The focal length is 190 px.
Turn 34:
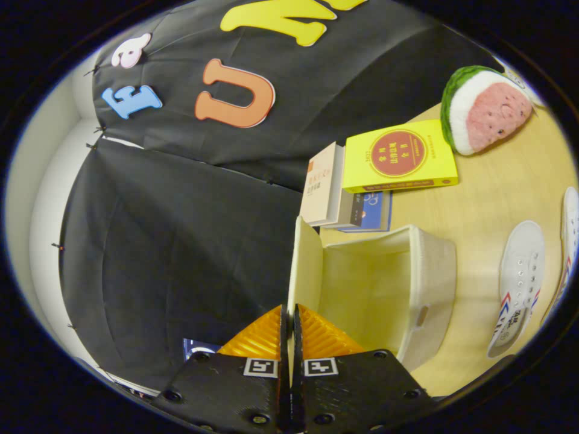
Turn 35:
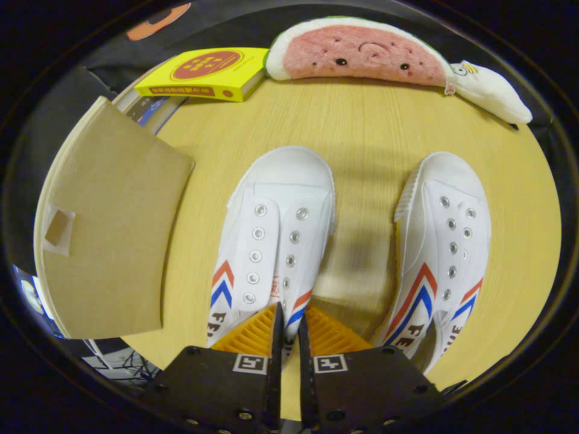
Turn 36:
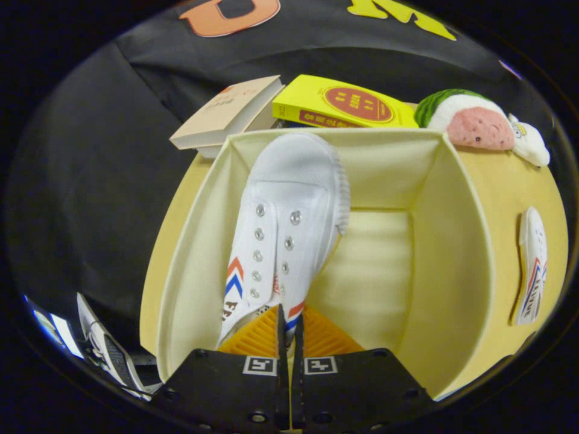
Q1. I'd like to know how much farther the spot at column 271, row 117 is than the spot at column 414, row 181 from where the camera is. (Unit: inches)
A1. 5.0 inches

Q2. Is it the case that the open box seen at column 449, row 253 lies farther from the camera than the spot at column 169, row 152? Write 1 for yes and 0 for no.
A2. 0

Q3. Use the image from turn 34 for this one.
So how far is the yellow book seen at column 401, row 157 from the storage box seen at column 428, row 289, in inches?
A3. 12.5 inches

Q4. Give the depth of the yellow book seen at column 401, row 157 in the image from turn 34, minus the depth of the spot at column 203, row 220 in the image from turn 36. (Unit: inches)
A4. 8.6 inches

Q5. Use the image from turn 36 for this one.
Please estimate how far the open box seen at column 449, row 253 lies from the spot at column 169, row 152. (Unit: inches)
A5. 31.9 inches

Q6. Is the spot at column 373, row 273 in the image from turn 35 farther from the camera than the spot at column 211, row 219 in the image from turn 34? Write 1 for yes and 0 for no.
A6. 0

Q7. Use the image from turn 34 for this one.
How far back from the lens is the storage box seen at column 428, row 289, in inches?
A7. 6.6 inches

